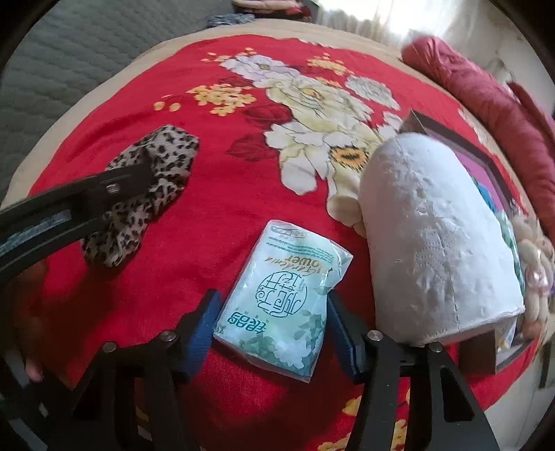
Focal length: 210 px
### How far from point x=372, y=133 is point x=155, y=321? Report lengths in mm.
~263 millimetres

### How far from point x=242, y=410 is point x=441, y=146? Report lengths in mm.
~196 millimetres

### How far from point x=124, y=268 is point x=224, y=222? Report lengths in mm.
~76 millimetres

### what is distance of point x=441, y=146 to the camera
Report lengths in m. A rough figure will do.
~0.09 metres

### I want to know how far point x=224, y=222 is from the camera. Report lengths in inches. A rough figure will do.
~5 inches

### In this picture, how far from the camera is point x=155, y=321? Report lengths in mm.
~105 millimetres

